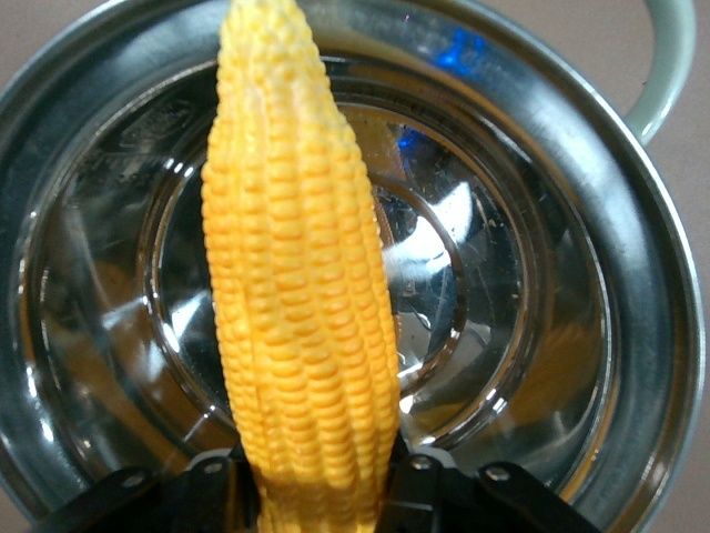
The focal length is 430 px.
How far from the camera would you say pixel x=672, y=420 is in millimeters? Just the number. 129
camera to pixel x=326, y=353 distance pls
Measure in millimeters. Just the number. 99
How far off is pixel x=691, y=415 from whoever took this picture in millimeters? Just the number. 126
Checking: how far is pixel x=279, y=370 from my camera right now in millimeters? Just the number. 99
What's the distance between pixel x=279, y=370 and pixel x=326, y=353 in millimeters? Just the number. 12
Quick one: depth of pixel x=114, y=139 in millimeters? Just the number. 140
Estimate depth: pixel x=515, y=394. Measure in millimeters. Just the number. 174
